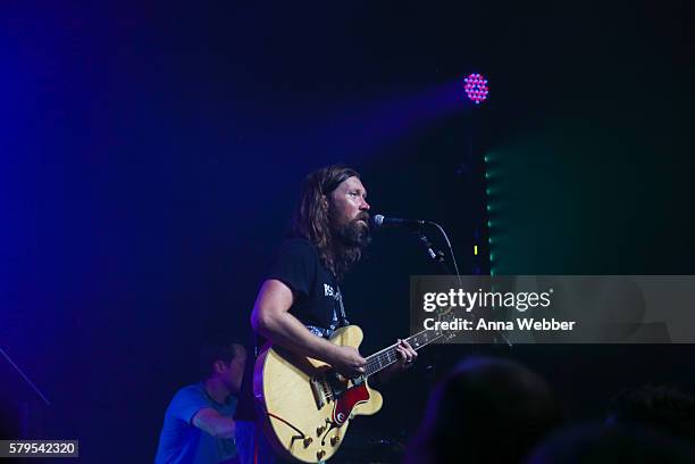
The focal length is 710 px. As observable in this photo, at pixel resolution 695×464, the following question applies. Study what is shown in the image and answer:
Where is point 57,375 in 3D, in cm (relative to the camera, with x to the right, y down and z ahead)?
(-216, 107, 527)

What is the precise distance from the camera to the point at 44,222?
5316 millimetres

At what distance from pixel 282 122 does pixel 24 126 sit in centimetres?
201

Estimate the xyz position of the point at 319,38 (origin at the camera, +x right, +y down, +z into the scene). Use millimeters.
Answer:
(-238, -1657, 6059)

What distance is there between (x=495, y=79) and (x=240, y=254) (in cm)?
287

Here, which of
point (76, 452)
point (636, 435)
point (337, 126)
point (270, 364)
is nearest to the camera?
point (636, 435)

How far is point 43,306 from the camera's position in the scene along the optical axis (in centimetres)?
525

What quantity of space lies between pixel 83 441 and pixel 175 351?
92cm

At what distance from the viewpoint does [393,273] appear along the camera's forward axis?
6.17m

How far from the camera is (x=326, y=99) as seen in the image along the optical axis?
6.18m

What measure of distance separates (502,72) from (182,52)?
2.89 m

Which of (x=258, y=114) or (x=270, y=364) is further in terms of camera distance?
(x=258, y=114)

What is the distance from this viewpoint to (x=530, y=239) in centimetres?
642

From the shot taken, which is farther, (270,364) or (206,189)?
(206,189)

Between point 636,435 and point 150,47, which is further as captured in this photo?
point 150,47

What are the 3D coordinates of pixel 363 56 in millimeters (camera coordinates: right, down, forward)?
(145, -1550, 6254)

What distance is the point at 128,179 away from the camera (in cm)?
557

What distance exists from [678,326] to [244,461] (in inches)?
152

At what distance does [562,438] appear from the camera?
0.76 m

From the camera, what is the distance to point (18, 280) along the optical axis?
17.1ft

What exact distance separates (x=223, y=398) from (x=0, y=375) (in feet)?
5.49

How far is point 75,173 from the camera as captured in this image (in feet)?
17.8

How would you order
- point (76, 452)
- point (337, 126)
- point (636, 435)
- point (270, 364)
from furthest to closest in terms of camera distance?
point (337, 126) > point (76, 452) > point (270, 364) > point (636, 435)
